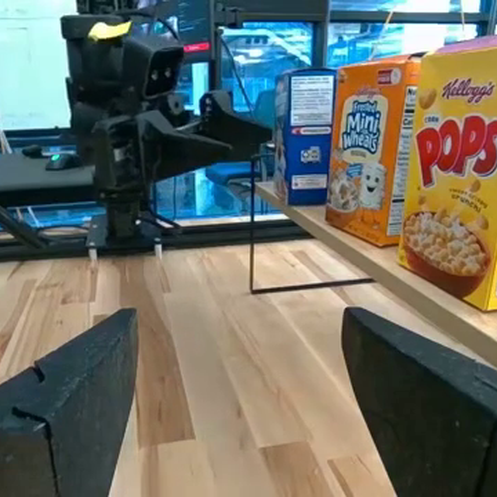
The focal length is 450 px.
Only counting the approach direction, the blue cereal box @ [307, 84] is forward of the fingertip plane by 0.334m.
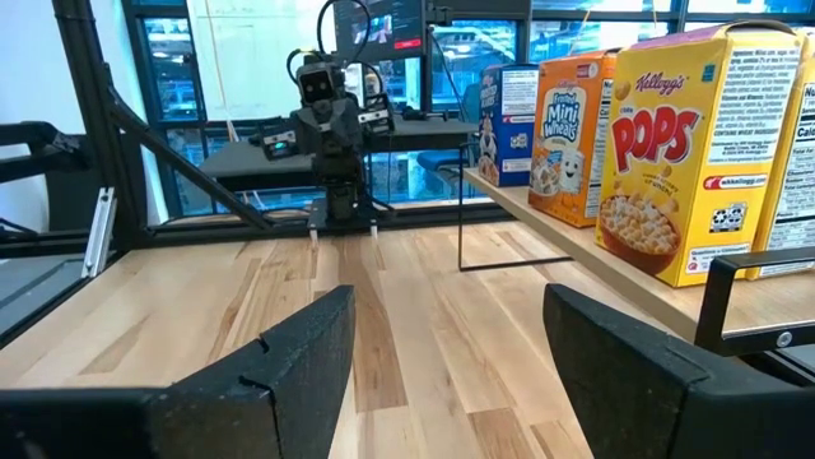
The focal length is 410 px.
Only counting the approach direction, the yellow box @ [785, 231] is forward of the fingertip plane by 0.089m.
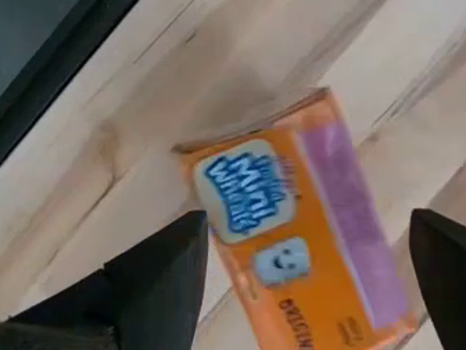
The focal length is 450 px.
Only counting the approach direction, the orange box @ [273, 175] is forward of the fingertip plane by 0.008m.
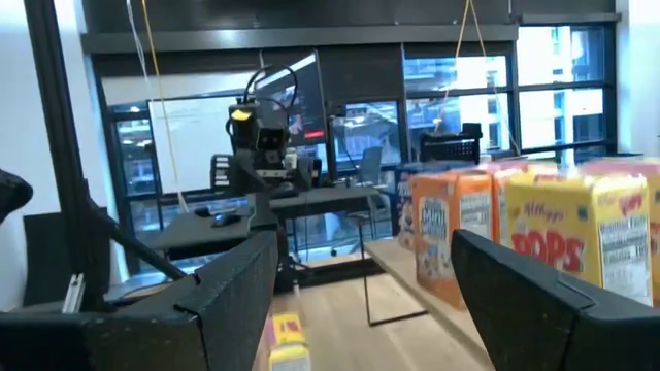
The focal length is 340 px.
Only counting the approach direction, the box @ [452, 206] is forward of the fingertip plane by 0.182m.
